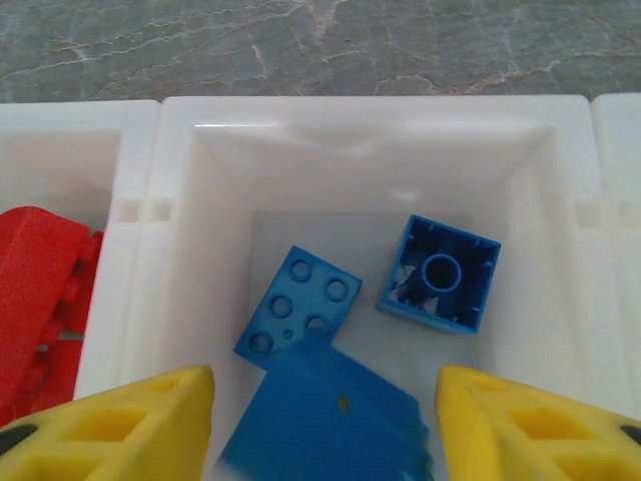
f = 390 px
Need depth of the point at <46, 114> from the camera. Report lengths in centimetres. 11.7 centimeters.
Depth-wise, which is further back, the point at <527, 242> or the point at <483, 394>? The point at <527, 242>.
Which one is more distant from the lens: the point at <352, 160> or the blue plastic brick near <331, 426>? The point at <352, 160>.
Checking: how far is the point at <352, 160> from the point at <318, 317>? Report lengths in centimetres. 6.1 centimeters.
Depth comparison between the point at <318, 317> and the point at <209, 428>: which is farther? The point at <318, 317>.
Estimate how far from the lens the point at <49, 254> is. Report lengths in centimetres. 13.3 centimeters.
